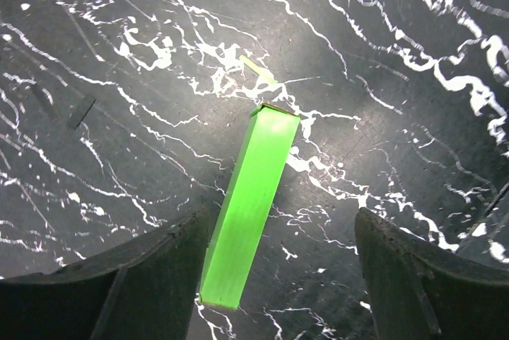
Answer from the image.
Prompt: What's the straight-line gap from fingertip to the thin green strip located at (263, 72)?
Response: Close to 14.4 cm.

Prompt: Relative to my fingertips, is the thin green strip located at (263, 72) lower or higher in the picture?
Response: The thin green strip located at (263, 72) is higher in the picture.

